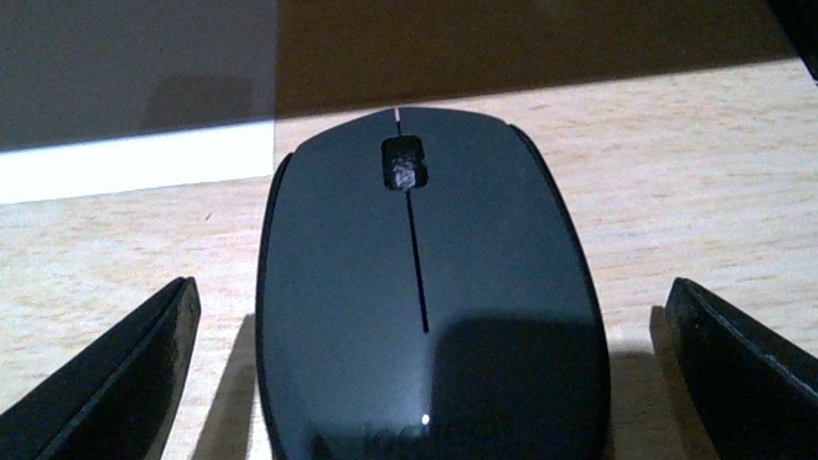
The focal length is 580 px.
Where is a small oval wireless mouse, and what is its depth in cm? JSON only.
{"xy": [434, 373], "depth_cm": 8.5}
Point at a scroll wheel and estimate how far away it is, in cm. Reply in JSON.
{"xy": [402, 152], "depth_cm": 10.7}
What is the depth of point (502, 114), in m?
0.145
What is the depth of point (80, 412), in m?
0.068
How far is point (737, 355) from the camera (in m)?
0.082
